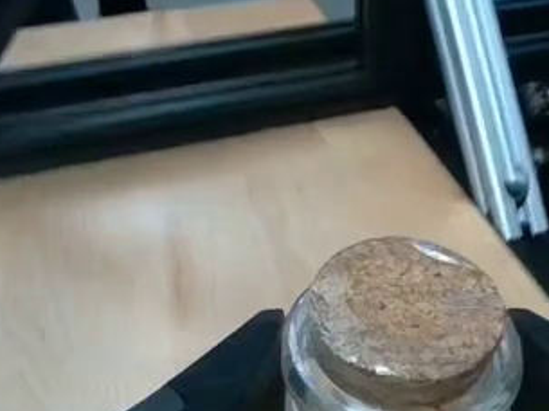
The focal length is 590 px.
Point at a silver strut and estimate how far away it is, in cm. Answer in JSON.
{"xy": [477, 78], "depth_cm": 23.5}
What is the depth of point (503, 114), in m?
0.23
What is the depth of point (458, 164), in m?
0.26
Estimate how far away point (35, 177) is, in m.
0.26
